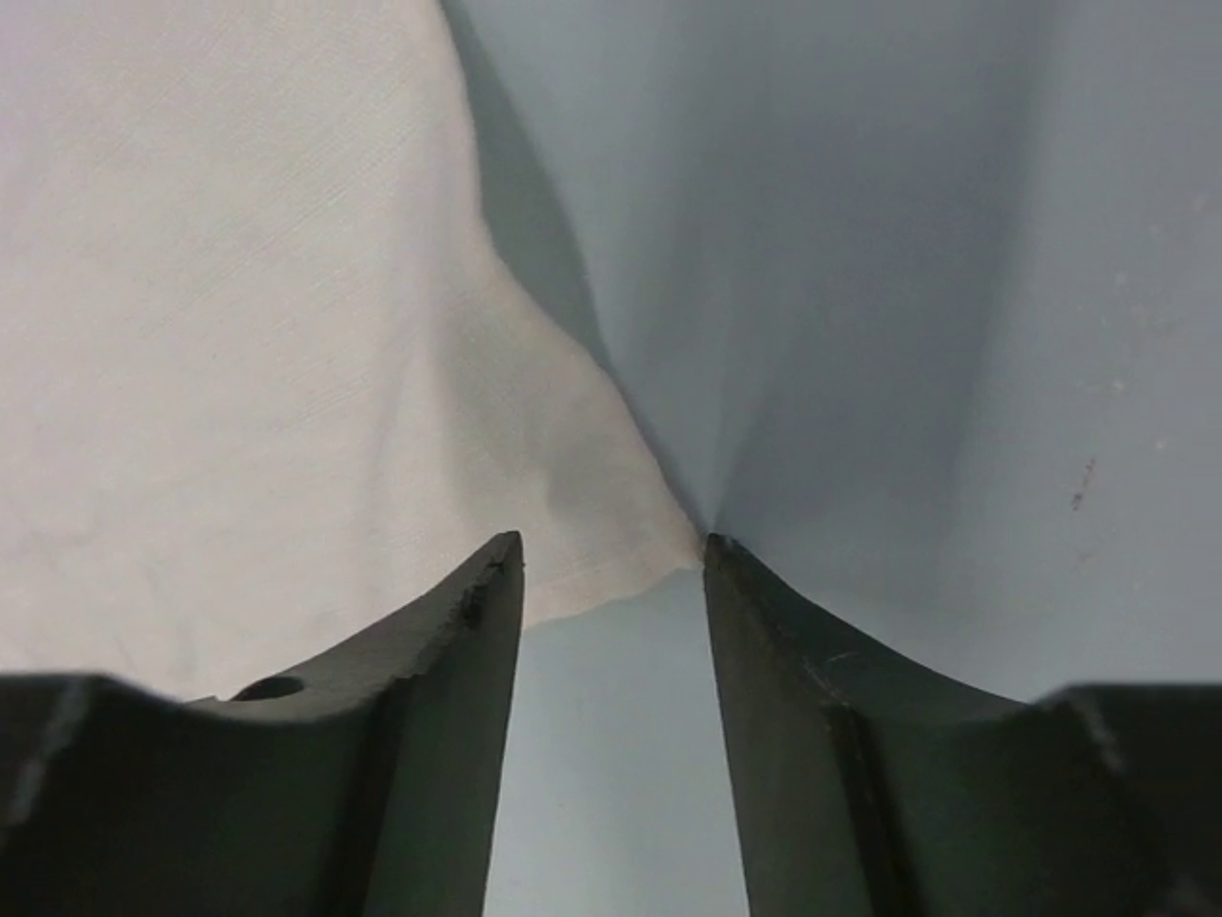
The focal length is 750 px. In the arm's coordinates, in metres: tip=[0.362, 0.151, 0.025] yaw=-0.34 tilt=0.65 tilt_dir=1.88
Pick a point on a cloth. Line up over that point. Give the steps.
Cloth: pixel (287, 386)
Where the gripper would land: (638, 521)
Offset right in the image ≈ -0.096 m
Offset up in the image ≈ 0.020 m
Image right, in the arm's axes = (cos(yaw), sin(yaw)) = (cos(-0.34), sin(-0.34)) = (0.943, -0.333)
Image up, in the arm's axes = (-sin(yaw), cos(yaw)) = (0.333, 0.943)
Move = offset right * image right + offset up * image up = -0.096 * (0.943, -0.333) + 0.020 * (0.333, 0.943) = (-0.084, 0.051) m
Target = tip + move = (0.362, 0.151) + (-0.084, 0.051) = (0.278, 0.202) m
Length of the move = sqrt((-0.084)^2 + 0.051^2) = 0.098 m
Lined up before the move (within 0.02 m)? 0.098 >= 0.02, so no
